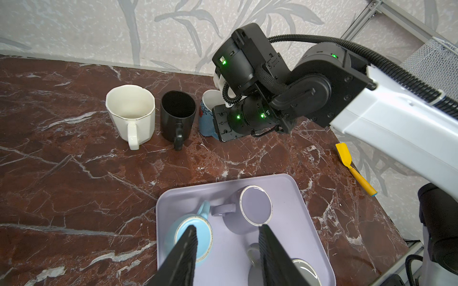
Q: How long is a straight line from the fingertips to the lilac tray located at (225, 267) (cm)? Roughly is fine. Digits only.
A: 29
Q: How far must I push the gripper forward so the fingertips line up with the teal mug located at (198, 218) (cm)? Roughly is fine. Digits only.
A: 11
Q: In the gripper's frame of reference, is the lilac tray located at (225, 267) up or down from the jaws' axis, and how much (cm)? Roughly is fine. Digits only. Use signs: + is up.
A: -27
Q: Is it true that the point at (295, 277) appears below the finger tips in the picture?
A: yes
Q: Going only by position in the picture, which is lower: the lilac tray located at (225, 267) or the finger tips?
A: the lilac tray located at (225, 267)
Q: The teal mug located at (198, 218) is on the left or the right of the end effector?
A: left
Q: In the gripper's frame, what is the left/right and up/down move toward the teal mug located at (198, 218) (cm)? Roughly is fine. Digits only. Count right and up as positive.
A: -4, -13
